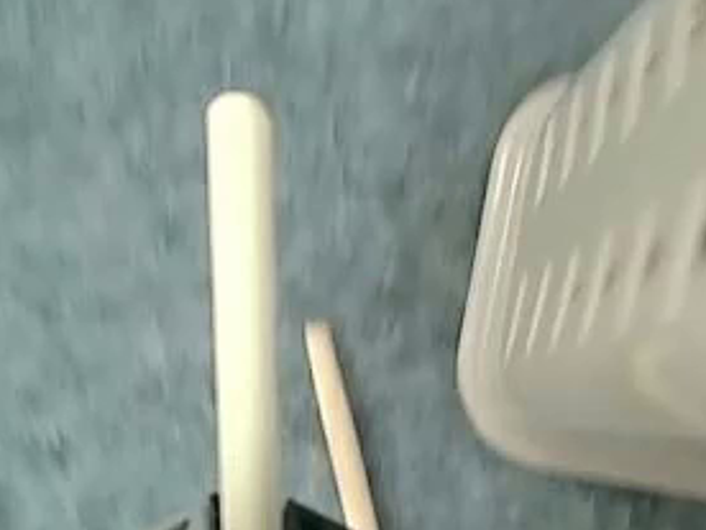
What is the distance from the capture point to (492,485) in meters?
0.21

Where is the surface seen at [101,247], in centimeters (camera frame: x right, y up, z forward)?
(-4.6, 0.3, 21.4)

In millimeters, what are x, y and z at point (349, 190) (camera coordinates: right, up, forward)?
(-1, 14, 218)

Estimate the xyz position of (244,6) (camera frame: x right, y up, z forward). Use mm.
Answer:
(-20, 47, 221)

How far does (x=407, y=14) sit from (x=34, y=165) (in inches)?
2.94

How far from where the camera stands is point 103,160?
216 millimetres

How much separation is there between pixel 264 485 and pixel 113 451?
9.2cm

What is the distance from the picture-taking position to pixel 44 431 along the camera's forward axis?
0.21 metres

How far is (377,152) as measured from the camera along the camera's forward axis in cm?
21.9

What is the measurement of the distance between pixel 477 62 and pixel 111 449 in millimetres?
99

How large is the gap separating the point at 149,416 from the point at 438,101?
8.0 cm

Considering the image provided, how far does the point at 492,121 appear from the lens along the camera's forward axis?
0.724ft

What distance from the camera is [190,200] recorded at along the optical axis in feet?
0.71

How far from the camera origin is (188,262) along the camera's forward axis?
215 mm

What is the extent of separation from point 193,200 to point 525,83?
6.6 centimetres

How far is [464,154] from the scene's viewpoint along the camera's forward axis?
8.65 inches

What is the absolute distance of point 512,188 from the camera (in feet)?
0.68

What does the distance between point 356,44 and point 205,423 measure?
0.08 m
